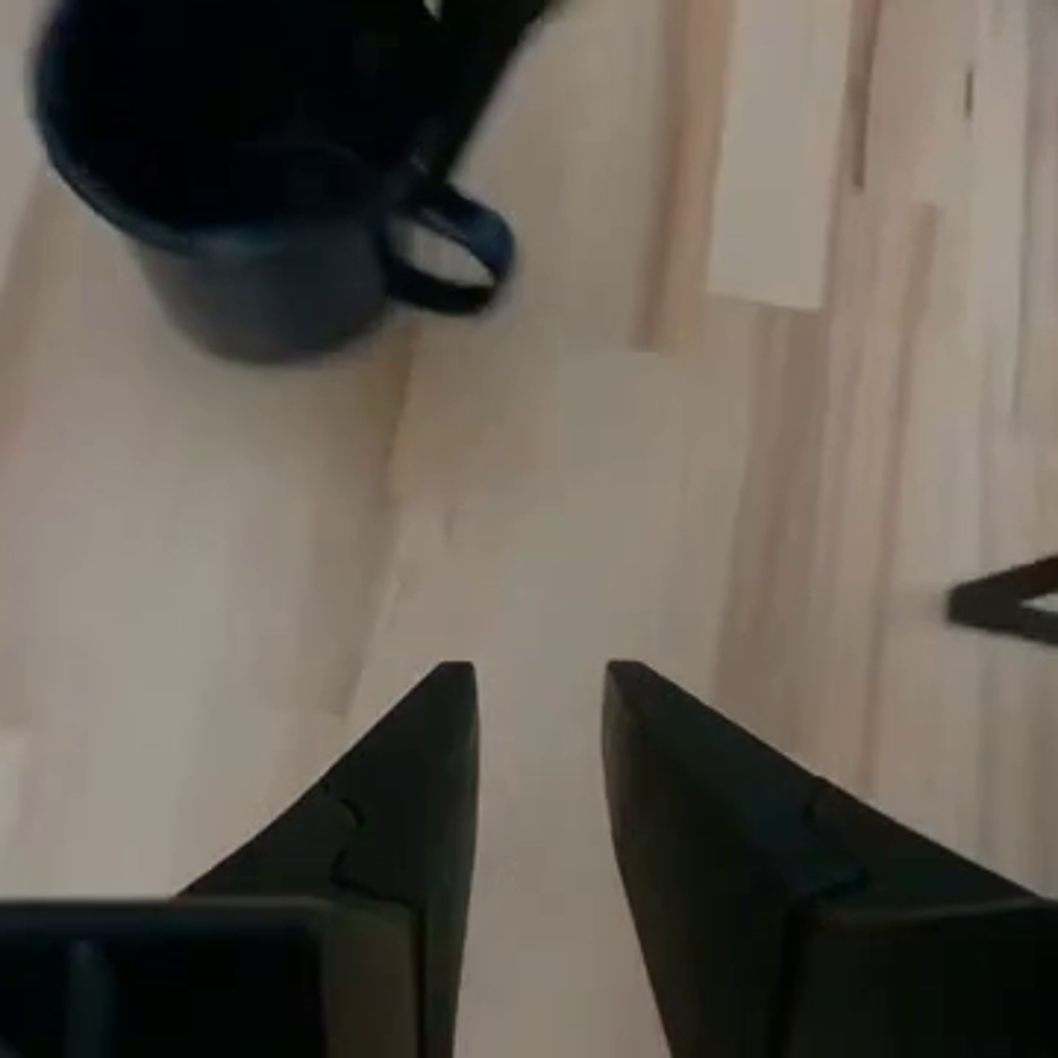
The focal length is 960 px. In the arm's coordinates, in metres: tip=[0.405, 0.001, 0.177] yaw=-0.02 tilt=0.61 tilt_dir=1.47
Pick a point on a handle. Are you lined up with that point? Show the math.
Handle: at (448, 216)
Going straight down, the gripper lands at: (471, 751)
Gap right in the picture ≈ -0.010 m
Gap up in the picture ≈ 0.138 m
Picture right, in the arm's axes = (cos(yaw), sin(yaw)) = (cos(-0.02), sin(-0.02)) = (1.000, -0.020)
Picture up, in the arm's axes = (-sin(yaw), cos(yaw)) = (0.020, 1.000)
Move = gap right × picture right + gap up × picture up = -0.010 × (1.000, -0.020) + 0.138 × (0.020, 1.000) = (-0.007, 0.138) m
New position = tip + move = (0.405, 0.001) + (-0.007, 0.138) = (0.398, 0.139) m
Length of the move = √((-0.007)² + 0.138²) = 0.138 m
Lined up (within 0.02 m)? 0.138 ≥ 0.02, so no
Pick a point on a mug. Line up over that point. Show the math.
Mug: at (289, 148)
Going straight down, the gripper lands at: (471, 751)
Gap right in the picture ≈ -0.058 m
Gap up in the picture ≈ 0.180 m
Picture right, in the arm's axes = (cos(yaw), sin(yaw)) = (cos(-0.02), sin(-0.02)) = (1.000, -0.020)
Picture up, in the arm's axes = (-sin(yaw), cos(yaw)) = (0.020, 1.000)
Move = gap right × picture right + gap up × picture up = -0.058 × (1.000, -0.020) + 0.180 × (0.020, 1.000) = (-0.054, 0.181) m
New position = tip + move = (0.405, 0.001) + (-0.054, 0.181) = (0.351, 0.182) m
Length of the move = √((-0.054)² + 0.181²) = 0.189 m
Lined up already (within 0.02 m)? 0.189 ≥ 0.02, so no
